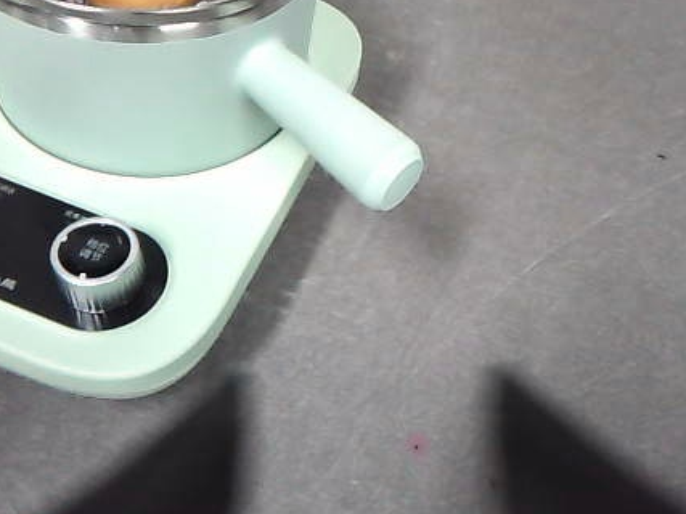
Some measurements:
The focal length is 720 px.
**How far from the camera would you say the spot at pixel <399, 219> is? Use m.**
0.408 m.

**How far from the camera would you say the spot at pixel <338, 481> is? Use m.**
0.325 m.

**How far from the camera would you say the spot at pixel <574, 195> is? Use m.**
0.434 m.

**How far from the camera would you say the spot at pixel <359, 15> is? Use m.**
0.502 m.

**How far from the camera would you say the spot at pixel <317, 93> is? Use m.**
0.286 m.

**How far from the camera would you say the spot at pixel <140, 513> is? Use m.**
0.084 m.

